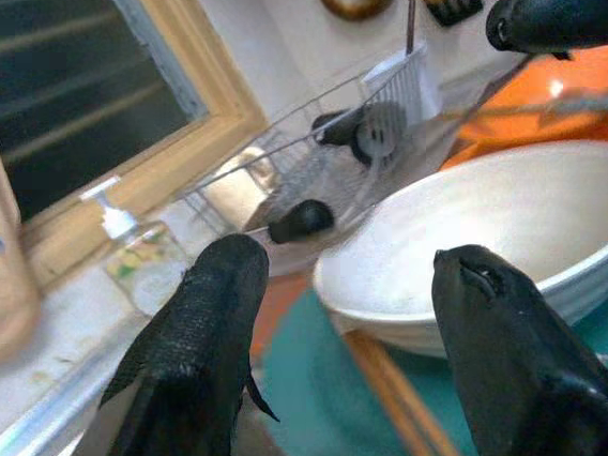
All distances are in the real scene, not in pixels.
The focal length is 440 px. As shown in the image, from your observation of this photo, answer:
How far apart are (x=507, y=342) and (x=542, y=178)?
221 mm

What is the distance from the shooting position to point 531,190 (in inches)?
10.17

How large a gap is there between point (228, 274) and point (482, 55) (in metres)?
0.760

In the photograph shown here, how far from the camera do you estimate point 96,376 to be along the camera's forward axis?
46.9 centimetres

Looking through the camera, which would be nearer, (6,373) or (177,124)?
(6,373)

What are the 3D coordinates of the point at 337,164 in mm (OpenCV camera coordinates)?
(46, -87, 589)

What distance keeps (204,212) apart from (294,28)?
441 mm

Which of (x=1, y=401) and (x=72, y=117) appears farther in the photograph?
(x=72, y=117)

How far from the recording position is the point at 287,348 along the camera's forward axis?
0.883 feet

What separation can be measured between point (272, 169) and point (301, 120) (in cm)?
31.6

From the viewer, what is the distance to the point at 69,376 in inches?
18.64

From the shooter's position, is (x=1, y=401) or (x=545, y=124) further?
(x=1, y=401)

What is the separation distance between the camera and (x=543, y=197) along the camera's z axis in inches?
9.89

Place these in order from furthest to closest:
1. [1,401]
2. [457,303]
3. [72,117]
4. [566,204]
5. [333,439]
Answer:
[72,117]
[1,401]
[566,204]
[333,439]
[457,303]

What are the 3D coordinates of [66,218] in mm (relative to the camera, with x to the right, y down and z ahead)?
(-302, -12, 552)

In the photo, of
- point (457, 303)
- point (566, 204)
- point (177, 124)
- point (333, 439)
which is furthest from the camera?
point (177, 124)

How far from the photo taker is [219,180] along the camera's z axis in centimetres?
55.9

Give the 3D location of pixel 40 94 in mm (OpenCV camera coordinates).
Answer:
(-367, -186, 600)

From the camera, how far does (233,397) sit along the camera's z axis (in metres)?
0.073

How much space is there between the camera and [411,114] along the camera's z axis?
61.8cm

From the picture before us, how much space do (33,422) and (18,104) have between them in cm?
40.2

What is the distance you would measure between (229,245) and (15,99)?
2.077ft

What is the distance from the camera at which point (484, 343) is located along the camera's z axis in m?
0.073
